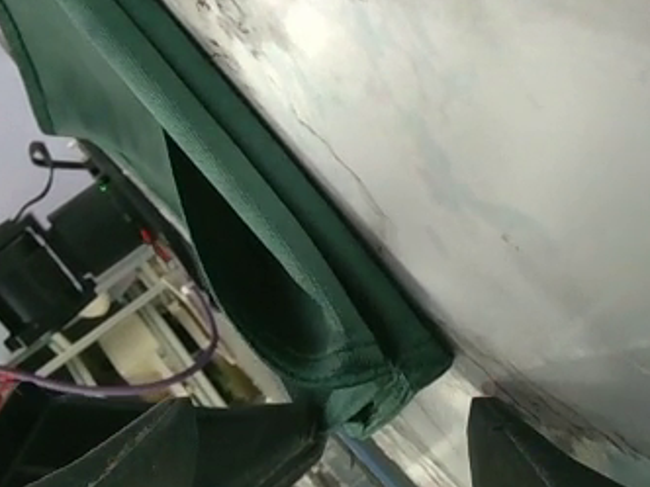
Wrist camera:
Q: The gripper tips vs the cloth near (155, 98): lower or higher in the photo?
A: lower
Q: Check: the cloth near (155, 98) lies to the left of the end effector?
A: yes
